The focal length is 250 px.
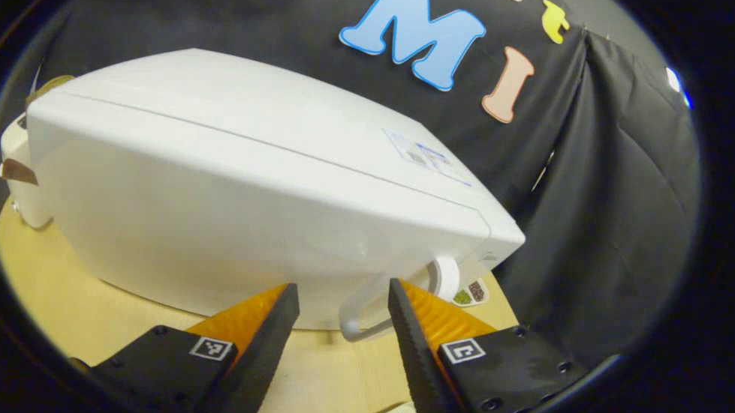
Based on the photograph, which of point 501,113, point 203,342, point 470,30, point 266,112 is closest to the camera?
point 203,342

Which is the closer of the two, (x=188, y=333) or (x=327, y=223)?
(x=188, y=333)

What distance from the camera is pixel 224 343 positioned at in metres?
0.065

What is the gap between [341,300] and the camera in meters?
0.200

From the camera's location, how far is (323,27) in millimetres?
396

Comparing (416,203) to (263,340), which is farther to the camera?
(416,203)

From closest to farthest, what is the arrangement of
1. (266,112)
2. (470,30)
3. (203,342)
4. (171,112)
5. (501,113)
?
(203,342) < (171,112) < (266,112) < (470,30) < (501,113)

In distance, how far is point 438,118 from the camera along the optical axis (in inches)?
26.43

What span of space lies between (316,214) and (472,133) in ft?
2.540

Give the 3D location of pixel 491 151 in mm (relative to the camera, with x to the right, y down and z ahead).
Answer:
(467, -218, 786)

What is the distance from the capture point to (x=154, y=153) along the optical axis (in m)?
0.072

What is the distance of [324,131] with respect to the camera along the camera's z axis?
0.544 feet

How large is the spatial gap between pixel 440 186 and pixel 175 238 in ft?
0.655

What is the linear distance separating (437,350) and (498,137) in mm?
884

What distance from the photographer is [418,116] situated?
2.148 ft

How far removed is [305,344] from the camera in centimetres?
26.8

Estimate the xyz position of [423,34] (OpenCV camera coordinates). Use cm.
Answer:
(16.5, -50.6, 46.1)

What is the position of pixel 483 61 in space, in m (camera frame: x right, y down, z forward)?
(0.381, -0.497, 0.549)

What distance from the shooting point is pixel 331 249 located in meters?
0.141

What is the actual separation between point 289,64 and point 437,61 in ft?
1.317

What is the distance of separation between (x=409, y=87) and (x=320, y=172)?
59.4cm

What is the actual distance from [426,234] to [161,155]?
15.5 cm
